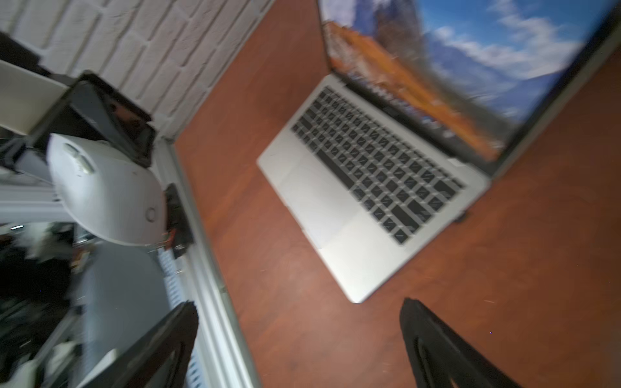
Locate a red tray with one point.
This photo doesn't show any red tray.
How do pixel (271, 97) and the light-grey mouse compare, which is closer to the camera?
The light-grey mouse.
